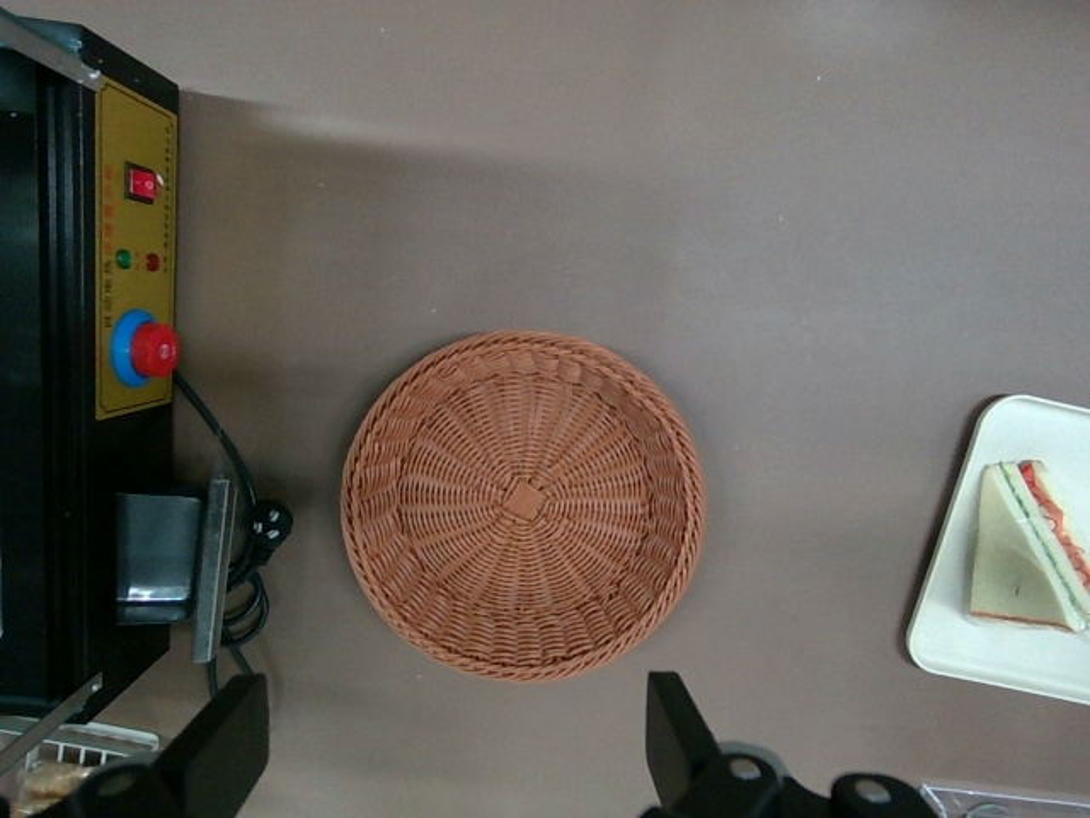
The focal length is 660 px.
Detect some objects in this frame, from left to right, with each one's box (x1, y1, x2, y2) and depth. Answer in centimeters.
- white wire basket: [0, 716, 160, 804], 60.1 cm
- round wicker basket: [341, 332, 705, 680], 56.0 cm
- white rectangular plate: [908, 395, 1090, 704], 60.3 cm
- sandwich: [969, 460, 1090, 632], 54.9 cm

